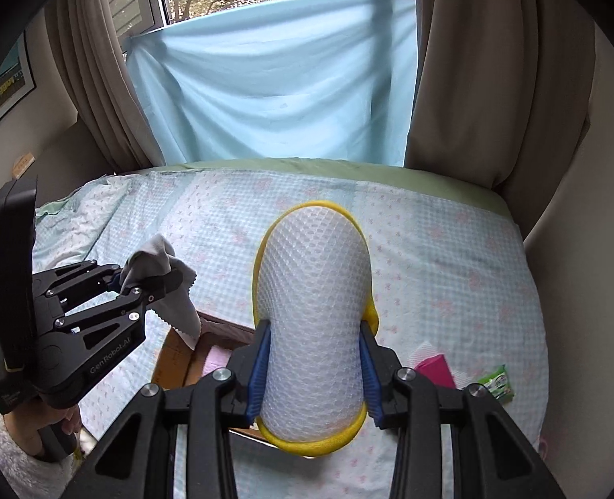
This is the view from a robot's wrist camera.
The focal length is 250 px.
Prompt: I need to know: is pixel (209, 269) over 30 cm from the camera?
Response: yes

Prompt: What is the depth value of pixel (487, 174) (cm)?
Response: 62.7 cm

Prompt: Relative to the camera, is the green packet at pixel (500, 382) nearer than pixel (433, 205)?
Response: yes

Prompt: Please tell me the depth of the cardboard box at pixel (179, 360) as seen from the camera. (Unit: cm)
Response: 40.4 cm

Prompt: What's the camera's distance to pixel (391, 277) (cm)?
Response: 51.9 cm

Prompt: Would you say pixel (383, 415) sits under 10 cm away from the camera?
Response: yes

